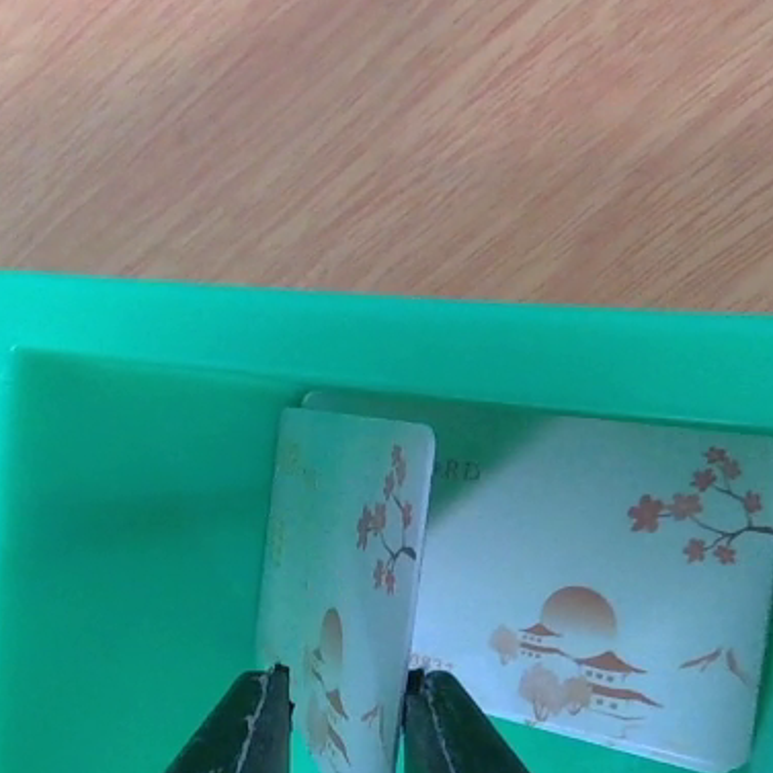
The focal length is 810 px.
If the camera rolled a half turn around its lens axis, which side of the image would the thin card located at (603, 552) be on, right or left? left
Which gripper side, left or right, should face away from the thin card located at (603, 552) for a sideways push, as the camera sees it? left
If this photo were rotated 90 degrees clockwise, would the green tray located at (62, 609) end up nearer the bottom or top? top
